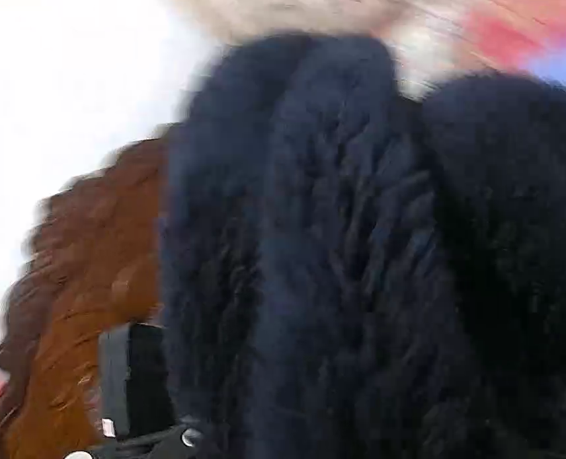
From the look of it, the spot at pixel [141, 41] is 135.9 cm from the camera.
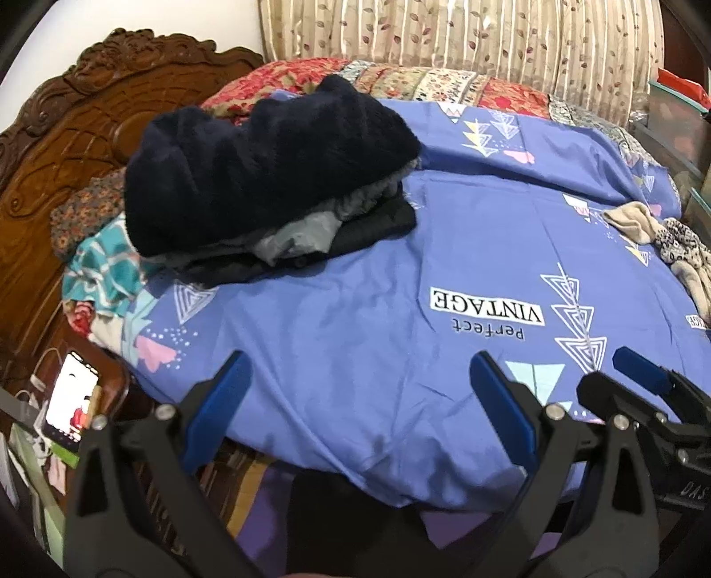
From the look of it, the spot at pixel [304, 86] is 65.1 cm from the camera.
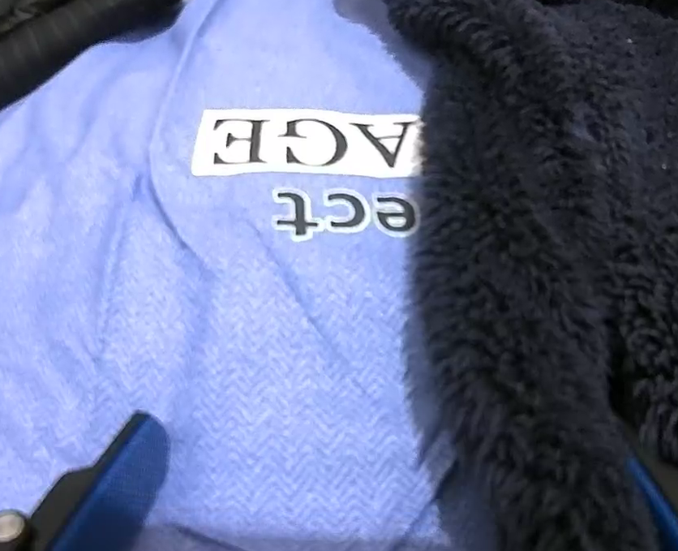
From the look of it, the spot at pixel [382, 200] is 14.5 cm from the camera.
